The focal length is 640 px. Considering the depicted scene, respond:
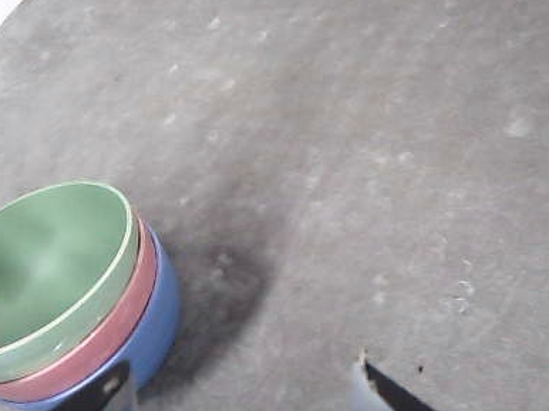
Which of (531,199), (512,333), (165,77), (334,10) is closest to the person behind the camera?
(512,333)

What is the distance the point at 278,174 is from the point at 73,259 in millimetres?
171

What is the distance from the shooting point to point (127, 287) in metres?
0.36

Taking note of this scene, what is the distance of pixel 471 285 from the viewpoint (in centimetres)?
38.3

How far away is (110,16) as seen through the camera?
81.3 centimetres

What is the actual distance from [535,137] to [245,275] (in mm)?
214

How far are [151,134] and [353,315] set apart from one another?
306 mm

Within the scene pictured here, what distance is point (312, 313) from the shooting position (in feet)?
1.36

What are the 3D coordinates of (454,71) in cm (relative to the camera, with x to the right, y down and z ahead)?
(13.6, -10.1, 50.3)

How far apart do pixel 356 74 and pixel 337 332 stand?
9.59 inches

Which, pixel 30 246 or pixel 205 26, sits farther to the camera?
pixel 205 26

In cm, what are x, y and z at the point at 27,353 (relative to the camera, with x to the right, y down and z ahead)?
(-12.9, 7.7, 32.6)

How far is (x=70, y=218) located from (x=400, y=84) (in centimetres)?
27.3

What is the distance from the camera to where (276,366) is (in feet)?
1.31

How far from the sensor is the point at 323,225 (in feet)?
1.50

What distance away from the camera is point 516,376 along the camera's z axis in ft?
1.11

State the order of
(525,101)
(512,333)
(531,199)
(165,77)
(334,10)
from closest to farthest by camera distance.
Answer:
(512,333)
(531,199)
(525,101)
(334,10)
(165,77)

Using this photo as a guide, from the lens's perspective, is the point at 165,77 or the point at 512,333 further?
the point at 165,77

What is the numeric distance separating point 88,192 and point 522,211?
0.28m

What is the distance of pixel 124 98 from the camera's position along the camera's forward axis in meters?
0.68

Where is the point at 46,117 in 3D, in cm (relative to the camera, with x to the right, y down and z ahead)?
(-25.7, -9.9, 72.0)

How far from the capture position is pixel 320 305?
41.5 cm

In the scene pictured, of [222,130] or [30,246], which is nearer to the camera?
[30,246]
